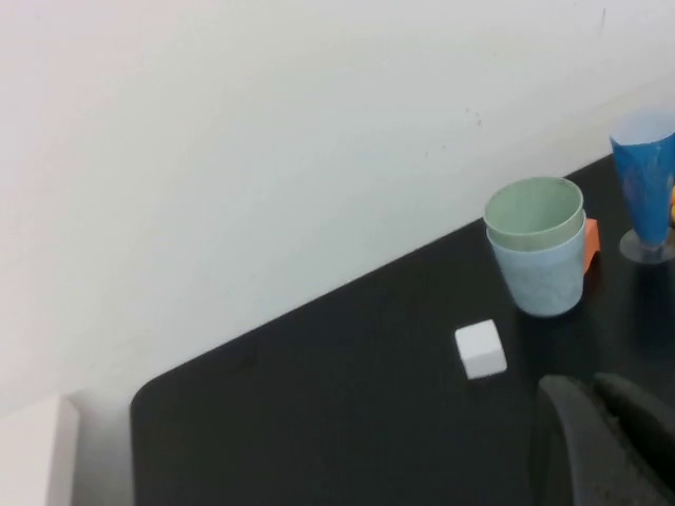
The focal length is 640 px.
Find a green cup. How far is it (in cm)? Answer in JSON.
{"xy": [535, 213], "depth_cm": 57.6}
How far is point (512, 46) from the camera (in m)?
0.64
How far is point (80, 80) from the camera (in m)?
0.52
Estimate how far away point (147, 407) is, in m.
0.66
